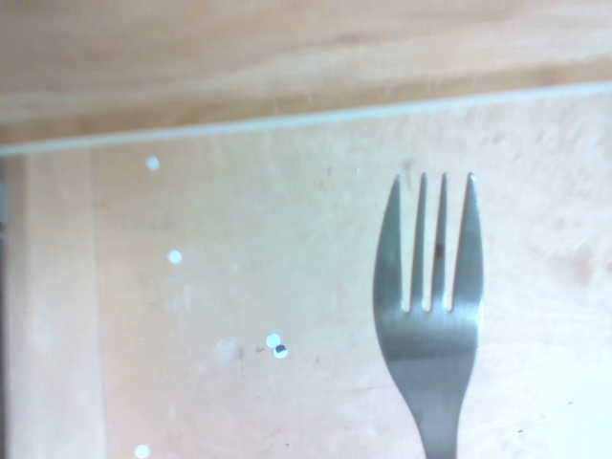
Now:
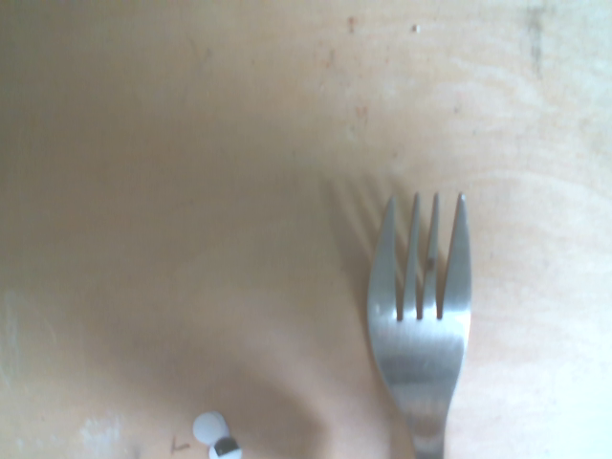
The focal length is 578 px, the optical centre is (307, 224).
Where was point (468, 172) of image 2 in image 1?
[379, 225]
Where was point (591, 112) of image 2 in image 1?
[430, 198]
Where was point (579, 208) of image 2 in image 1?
[427, 239]
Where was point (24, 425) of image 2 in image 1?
[193, 342]
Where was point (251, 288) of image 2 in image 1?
[288, 279]
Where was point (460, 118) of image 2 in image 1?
[375, 203]
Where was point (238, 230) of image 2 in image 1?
[282, 254]
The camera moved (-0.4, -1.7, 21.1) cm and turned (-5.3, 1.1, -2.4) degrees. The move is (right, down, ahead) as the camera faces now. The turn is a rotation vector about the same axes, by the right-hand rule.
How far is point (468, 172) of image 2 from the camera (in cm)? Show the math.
Match in image 1: (379, 225)
Lens distortion: small
Without the rotation = (379, 225) rotated by (5.3, -1.1, 2.4) degrees = (369, 174)
Parallax in x = 369 - 468 = -99 px
Pixels from centre = 369 - 307 = 62 px
Depth = (focal length * move right - pixels from centre * move ahead) / parallax = (578 * (-0.4) - 62 * 21.1) / (-99) = (-231.2 - 1308.2) / (-99) = -1539.4 / (-99) = 15.5 cm
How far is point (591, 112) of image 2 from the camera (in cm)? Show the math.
Match in image 1: (430, 198)
Lens distortion: small
Without the rotation = (430, 198) rotated by (5.3, -1.1, 2.4) degrees = (421, 149)
Parallax in x = 421 - 591 = -170 px
Pixels from centre = 421 - 307 = 114 px
Depth = (focal length * move right - pixels from centre * move ahead) / parallax = (578 * (-0.4) - 114 * 21.1) / (-170) = (-231.2 - 2405.4) / (-170) = -2636.6 / (-170) = 15.5 cm
